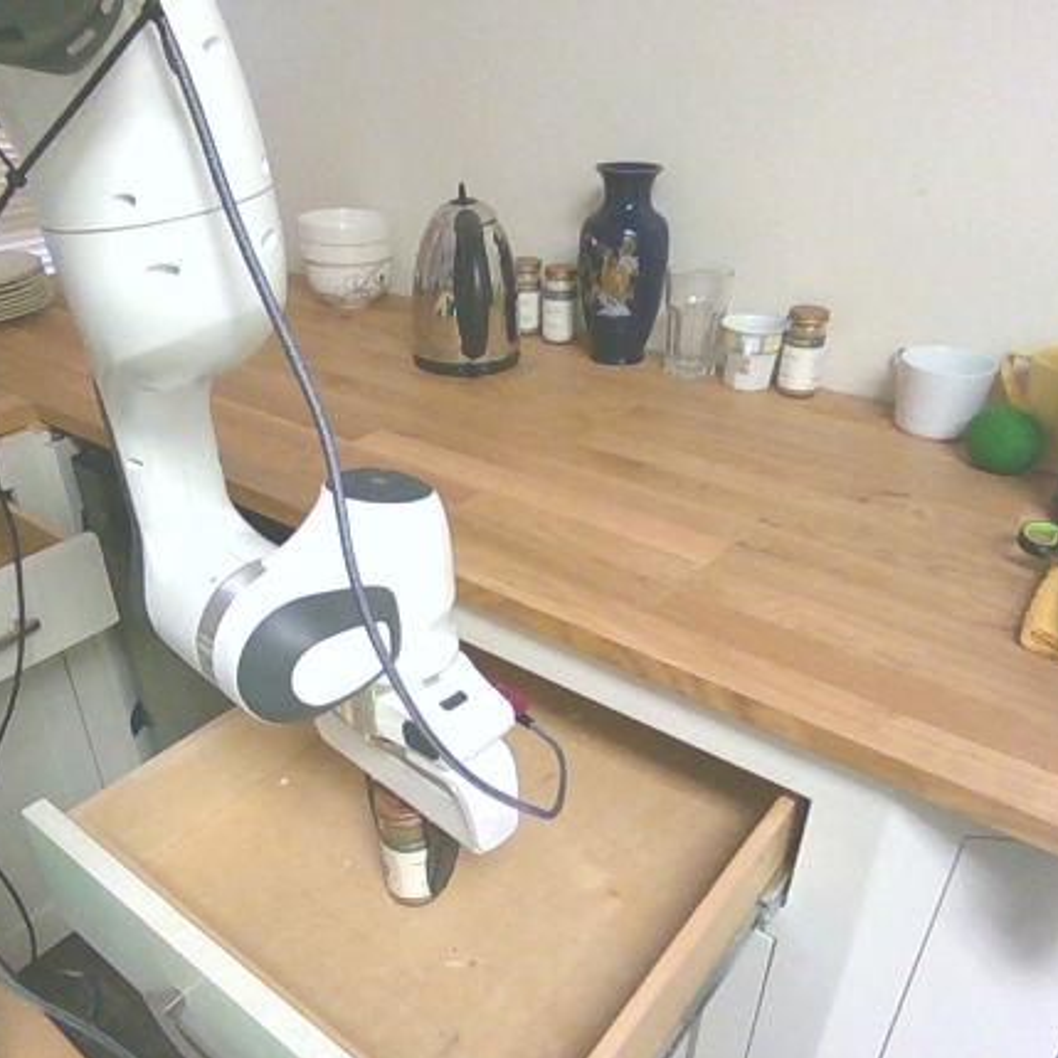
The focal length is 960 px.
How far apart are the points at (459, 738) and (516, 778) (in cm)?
6.1
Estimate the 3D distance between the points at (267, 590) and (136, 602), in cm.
11.4
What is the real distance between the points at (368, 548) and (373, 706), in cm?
12.6
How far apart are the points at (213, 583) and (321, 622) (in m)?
0.082
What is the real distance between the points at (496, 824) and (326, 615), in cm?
20.6
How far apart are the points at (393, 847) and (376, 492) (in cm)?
33.0
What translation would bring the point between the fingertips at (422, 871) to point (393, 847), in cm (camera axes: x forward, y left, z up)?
-0.3, 2.4, 2.1
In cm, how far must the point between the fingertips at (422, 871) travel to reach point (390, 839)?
3.8
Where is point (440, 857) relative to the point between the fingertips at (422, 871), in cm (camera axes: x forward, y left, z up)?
-5.1, -1.5, 2.6
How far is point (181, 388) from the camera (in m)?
0.486
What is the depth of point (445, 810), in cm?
67.8
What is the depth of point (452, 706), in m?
0.643
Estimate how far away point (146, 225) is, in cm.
41.5
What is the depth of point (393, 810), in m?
0.763
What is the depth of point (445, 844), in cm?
73.0
